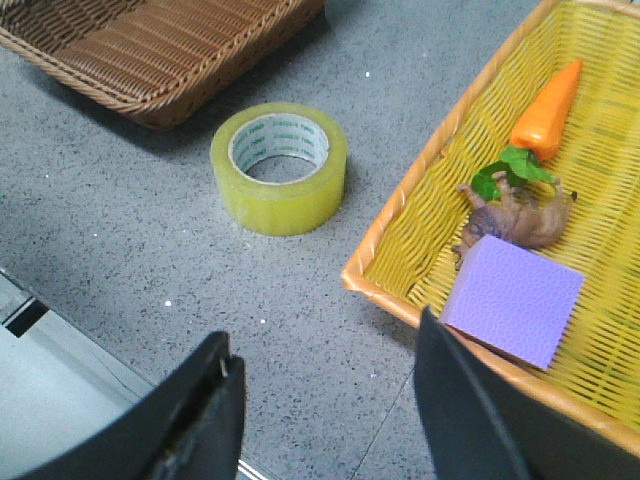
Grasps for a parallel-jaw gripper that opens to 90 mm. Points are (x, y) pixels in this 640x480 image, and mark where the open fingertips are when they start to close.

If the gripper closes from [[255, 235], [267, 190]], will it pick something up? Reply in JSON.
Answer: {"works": true}

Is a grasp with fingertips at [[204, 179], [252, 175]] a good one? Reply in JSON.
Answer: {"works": true}

